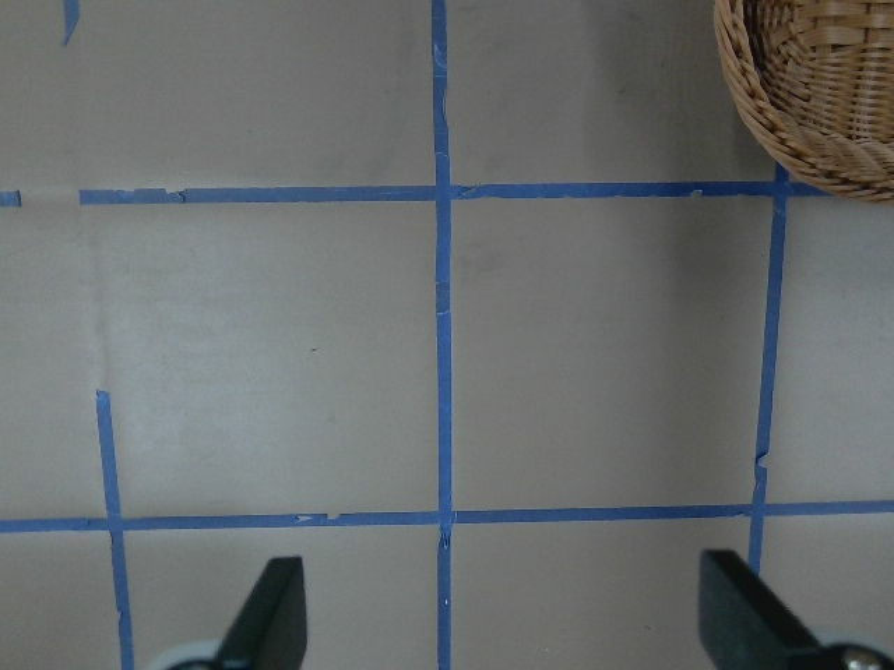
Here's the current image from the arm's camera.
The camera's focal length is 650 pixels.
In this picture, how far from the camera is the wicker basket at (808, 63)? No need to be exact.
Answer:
Approximately 43 centimetres
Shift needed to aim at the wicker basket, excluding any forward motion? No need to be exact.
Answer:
Right by 22 centimetres / up by 21 centimetres
